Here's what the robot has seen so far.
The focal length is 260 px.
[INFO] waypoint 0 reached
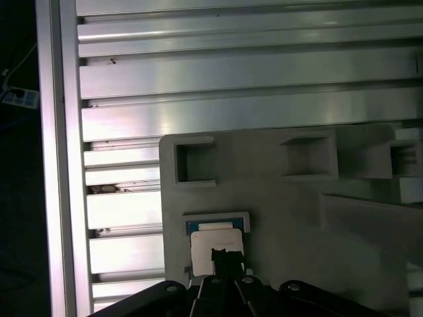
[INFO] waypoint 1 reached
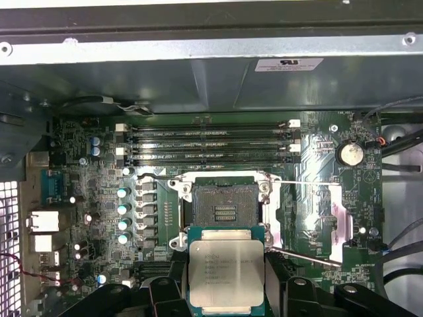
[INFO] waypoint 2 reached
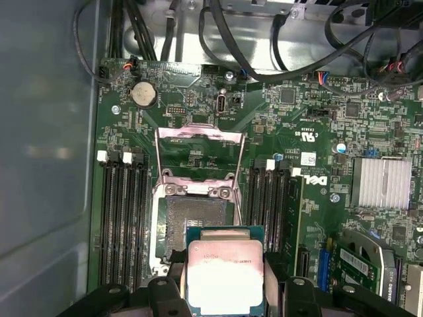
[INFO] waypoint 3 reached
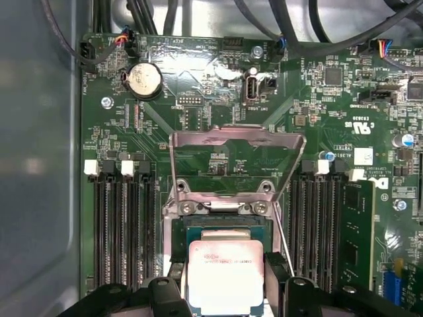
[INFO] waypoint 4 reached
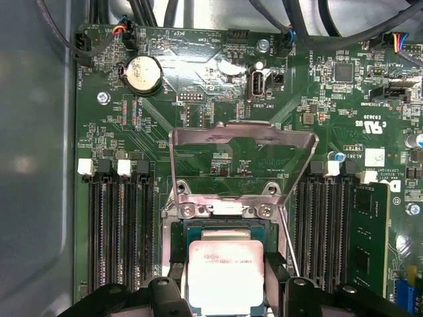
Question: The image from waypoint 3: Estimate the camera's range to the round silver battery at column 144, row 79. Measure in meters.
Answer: The camera is 0.161 metres from the round silver battery at column 144, row 79.

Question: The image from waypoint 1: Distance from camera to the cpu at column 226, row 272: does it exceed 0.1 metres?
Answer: Yes

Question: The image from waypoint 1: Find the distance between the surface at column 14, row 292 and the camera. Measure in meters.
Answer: The camera is 0.199 metres from the surface at column 14, row 292.

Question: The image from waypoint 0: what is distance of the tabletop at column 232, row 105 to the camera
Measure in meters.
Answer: It's 0.242 metres away.

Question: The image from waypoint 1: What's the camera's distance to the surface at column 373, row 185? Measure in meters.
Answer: Roughly 0.238 metres from the viewpoint.

